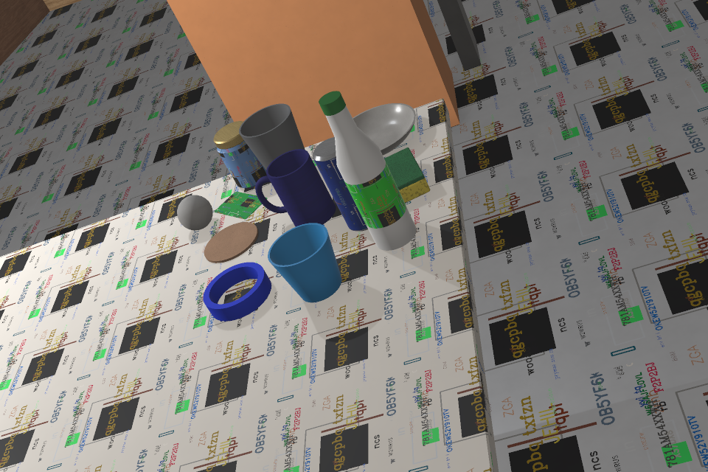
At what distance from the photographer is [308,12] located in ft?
8.459

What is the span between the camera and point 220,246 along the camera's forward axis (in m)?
1.526

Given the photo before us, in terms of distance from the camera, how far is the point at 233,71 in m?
2.680

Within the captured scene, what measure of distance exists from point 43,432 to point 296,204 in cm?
46.8

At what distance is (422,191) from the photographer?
55.76 inches

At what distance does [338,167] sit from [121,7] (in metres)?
4.022

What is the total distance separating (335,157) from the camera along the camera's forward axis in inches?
52.57

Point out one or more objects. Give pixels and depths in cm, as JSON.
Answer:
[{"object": "card", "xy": [240, 205], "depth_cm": 160.9}, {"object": "jar", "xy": [238, 156], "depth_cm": 159.9}]

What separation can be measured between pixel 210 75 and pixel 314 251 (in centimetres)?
145.1

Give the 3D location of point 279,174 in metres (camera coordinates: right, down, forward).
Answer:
(-0.111, -0.091, 1.473)

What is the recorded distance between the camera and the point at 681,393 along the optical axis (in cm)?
174.8

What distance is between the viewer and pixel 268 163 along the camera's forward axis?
1.564 meters

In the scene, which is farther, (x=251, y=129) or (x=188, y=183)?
(x=188, y=183)

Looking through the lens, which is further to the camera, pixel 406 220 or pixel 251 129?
pixel 251 129

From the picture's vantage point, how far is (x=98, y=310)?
1.530 meters

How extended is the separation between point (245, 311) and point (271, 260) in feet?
0.327

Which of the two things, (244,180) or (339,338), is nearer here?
(339,338)

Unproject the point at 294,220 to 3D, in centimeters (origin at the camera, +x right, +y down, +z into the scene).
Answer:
(-8.8, -2.2, 147.1)
